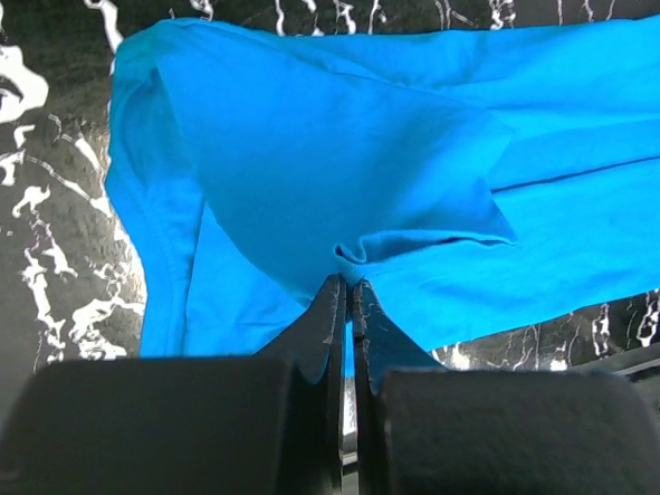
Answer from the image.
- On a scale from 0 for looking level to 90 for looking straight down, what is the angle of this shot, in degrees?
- 66 deg
